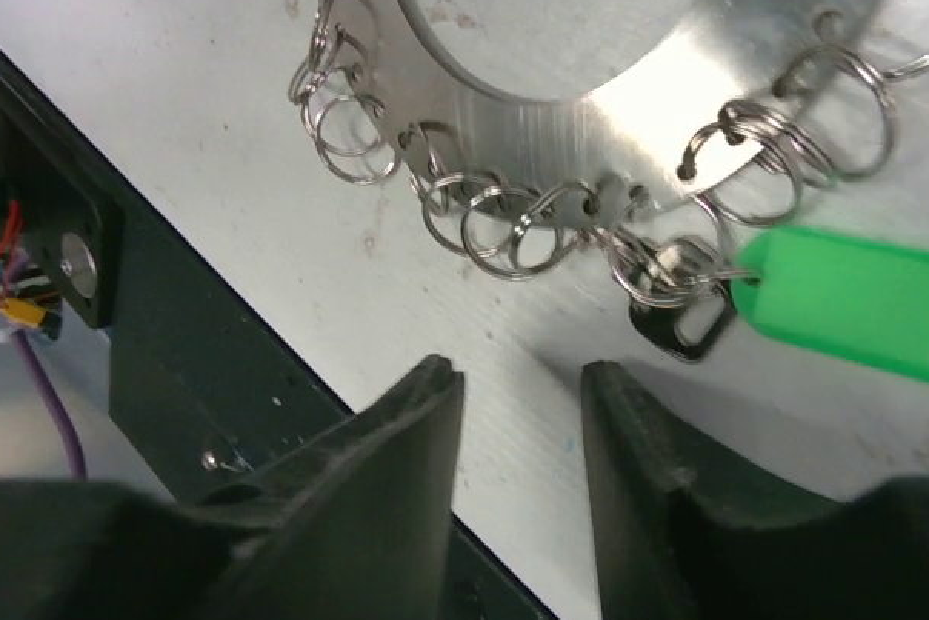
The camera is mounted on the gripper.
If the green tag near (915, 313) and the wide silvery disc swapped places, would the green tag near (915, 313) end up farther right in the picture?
No.

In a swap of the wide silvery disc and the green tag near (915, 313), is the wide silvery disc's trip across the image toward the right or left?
Right.

